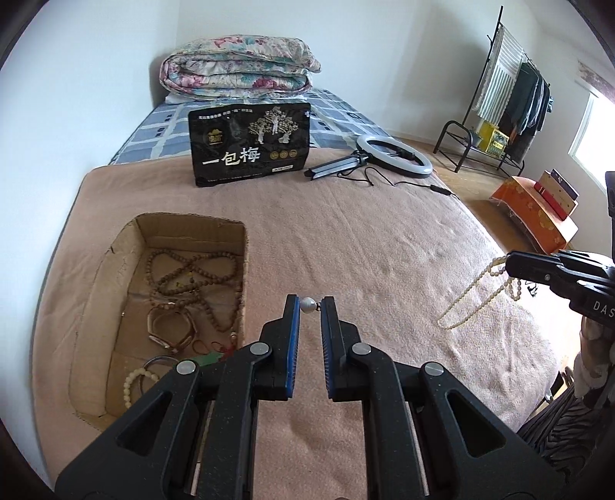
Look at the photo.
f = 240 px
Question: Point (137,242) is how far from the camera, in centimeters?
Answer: 26.4 cm

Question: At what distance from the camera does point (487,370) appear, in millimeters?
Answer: 248 mm

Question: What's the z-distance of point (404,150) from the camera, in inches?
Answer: 28.5 in

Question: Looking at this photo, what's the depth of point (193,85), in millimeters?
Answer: 774 mm

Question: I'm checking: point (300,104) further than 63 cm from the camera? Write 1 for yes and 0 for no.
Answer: 0

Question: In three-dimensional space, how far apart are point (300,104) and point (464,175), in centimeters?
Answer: 188.5 cm

